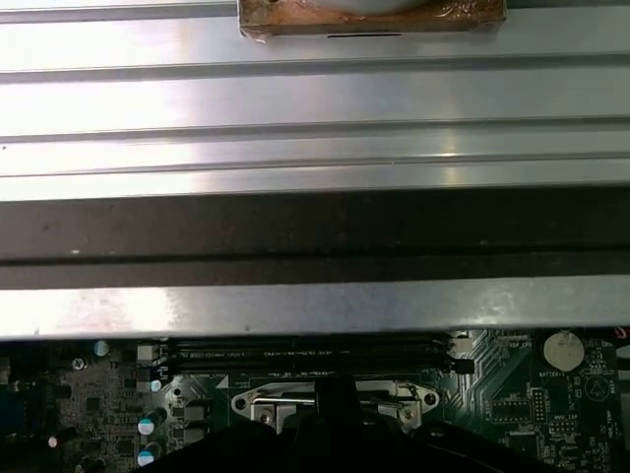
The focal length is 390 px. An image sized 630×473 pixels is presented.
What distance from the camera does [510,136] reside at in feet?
0.773

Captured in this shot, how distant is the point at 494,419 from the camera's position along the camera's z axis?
193 millimetres

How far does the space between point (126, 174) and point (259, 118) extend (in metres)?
0.087

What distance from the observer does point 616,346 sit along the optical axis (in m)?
0.198

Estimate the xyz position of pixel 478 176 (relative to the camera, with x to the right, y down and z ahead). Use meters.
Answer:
(0.100, -0.038, 0.234)

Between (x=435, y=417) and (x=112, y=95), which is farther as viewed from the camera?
(x=112, y=95)

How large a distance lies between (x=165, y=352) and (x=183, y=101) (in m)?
0.146

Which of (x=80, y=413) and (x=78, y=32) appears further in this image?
(x=78, y=32)

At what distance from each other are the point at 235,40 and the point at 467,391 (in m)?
0.235

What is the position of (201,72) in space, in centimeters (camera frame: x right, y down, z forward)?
(-6.7, -10.1, 23.4)

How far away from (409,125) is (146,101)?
0.160 metres

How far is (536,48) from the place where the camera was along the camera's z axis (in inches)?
9.27

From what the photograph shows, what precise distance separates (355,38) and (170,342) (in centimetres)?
20.1

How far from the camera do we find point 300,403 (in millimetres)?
190

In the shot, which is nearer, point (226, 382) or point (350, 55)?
point (226, 382)

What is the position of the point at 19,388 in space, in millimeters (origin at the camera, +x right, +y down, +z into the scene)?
(-145, 73, 191)

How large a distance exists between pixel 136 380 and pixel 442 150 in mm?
212

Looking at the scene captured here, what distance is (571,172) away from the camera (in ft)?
0.766

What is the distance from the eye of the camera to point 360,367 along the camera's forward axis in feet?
0.635

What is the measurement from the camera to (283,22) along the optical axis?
0.226 metres

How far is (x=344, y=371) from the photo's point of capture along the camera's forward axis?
19.4cm
